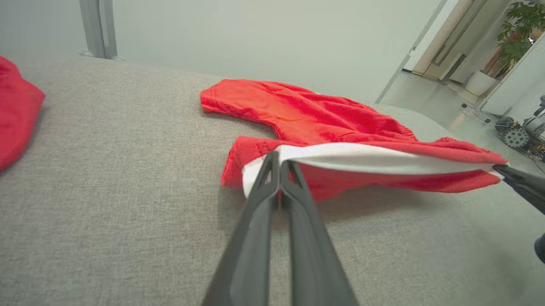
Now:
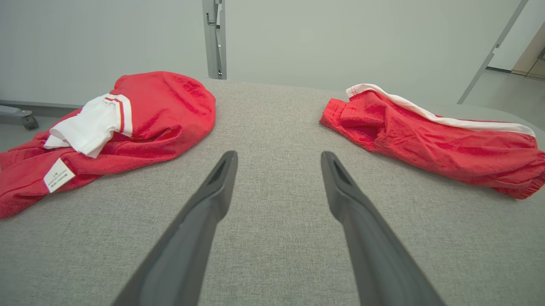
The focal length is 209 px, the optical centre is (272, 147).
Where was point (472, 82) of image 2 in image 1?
[389, 81]
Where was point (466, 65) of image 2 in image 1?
[386, 65]
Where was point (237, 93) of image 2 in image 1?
[104, 82]
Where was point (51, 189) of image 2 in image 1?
out of view
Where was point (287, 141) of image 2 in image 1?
[170, 174]
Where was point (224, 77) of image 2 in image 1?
[112, 53]
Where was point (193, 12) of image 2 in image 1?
out of view
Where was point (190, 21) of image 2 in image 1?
out of view
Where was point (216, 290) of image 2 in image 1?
out of view
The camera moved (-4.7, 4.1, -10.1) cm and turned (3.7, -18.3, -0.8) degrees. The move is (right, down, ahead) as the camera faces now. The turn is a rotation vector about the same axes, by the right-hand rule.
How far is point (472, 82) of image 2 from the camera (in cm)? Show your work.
In image 1: (389, 81)
Lens distortion: too large to triangulate
Depth ~ 73.8 cm
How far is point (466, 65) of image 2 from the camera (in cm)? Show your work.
In image 1: (386, 65)
Lens distortion: too large to triangulate
Depth ~ 70.1 cm
